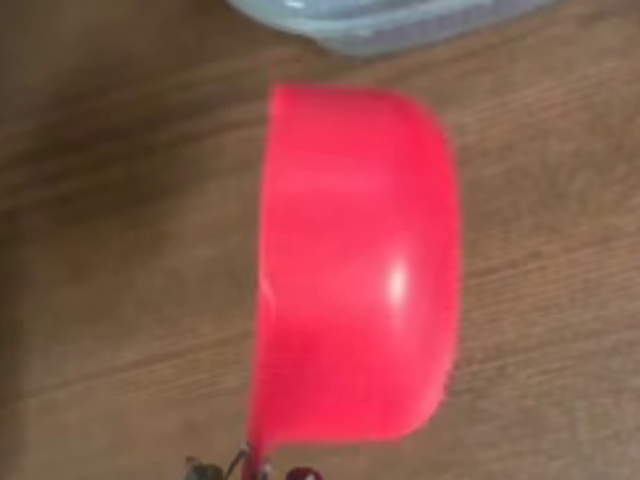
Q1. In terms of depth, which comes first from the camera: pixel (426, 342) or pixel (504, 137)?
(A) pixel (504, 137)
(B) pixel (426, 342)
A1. (B) pixel (426, 342)

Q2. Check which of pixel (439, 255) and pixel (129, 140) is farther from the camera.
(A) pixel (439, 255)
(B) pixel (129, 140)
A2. (B) pixel (129, 140)

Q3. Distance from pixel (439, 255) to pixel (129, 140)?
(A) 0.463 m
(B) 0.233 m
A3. (B) 0.233 m

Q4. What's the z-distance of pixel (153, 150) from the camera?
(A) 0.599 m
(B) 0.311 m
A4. (B) 0.311 m

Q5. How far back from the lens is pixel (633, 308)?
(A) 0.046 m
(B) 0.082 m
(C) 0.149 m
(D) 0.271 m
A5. (D) 0.271 m

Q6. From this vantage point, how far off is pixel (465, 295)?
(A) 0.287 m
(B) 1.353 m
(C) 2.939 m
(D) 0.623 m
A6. (A) 0.287 m

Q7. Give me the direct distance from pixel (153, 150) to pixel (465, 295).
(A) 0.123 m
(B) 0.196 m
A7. (A) 0.123 m

